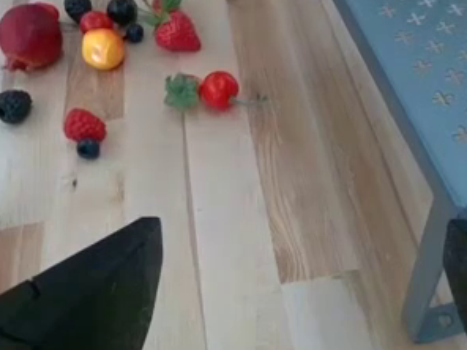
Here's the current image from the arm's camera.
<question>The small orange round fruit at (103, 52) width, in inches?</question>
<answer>about 1.2 inches</answer>
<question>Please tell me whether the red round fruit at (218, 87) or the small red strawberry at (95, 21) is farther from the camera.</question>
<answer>the small red strawberry</answer>
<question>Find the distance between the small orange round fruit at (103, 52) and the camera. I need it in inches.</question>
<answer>about 15.0 inches</answer>
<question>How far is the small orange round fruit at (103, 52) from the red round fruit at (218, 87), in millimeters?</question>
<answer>about 99 millimeters</answer>
